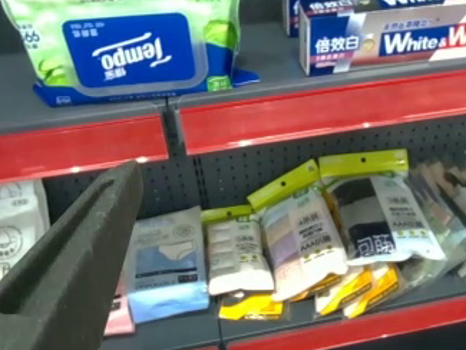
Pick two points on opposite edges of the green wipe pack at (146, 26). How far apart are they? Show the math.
True span ≈ 16.8 cm
Endpoints: (19, 32), (237, 23)
Apparent span = √((237 − 19)² + (32 − 23)²) = 218 px
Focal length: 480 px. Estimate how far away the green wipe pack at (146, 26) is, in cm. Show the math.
Depth = focal length × true span / apparent span = 480 × 16.8 / 218 = 37.0 cm
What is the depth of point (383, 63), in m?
0.437
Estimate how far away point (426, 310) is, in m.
0.708
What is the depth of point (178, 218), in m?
0.807
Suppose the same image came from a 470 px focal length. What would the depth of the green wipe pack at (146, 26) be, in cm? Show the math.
Depth = focal length × true span / apparent span = 470 × 16.8 / 218 = 36.2 cm
